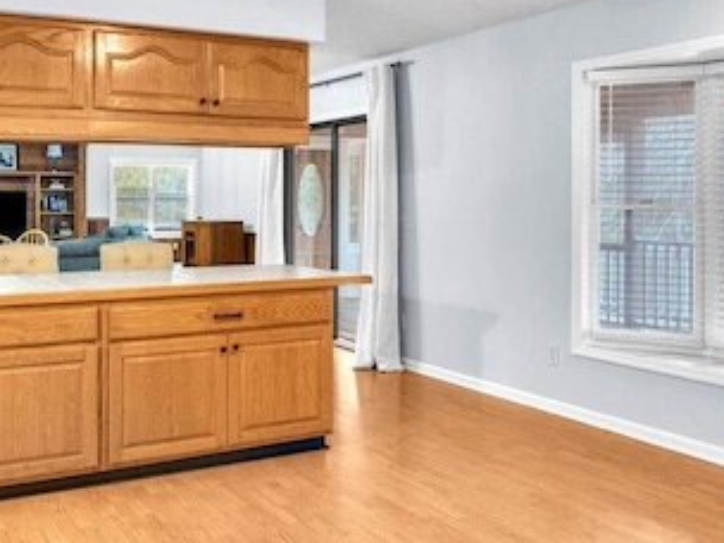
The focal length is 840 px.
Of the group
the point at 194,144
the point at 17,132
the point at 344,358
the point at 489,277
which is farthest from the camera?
the point at 344,358

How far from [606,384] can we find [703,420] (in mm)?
583

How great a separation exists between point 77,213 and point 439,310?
589cm

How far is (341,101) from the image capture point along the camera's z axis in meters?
6.92

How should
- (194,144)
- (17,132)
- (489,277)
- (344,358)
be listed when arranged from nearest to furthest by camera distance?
(17,132) → (194,144) → (489,277) → (344,358)

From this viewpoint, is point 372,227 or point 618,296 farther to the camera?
point 372,227

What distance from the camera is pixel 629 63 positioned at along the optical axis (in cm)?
456

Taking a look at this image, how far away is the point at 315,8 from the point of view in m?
4.34

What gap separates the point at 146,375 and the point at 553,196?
2.65m

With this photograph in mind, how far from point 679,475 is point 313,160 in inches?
166

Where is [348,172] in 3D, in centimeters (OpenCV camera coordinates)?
(-12, -84, 706)

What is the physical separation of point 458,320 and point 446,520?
2.52 metres

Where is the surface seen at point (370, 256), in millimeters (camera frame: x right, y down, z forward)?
(48, -125, 6328)

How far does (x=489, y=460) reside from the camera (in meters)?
4.22

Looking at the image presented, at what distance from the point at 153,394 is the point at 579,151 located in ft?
8.98

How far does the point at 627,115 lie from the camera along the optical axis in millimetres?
4735

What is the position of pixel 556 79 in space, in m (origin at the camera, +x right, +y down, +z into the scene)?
(1.11, -1.13, 4.99)

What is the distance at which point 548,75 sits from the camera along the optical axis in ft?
16.5

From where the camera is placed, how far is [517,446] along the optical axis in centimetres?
447

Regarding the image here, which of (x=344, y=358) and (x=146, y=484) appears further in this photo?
(x=344, y=358)

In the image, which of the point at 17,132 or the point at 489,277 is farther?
the point at 489,277

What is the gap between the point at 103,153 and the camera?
11.0m

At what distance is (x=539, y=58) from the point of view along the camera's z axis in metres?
5.08
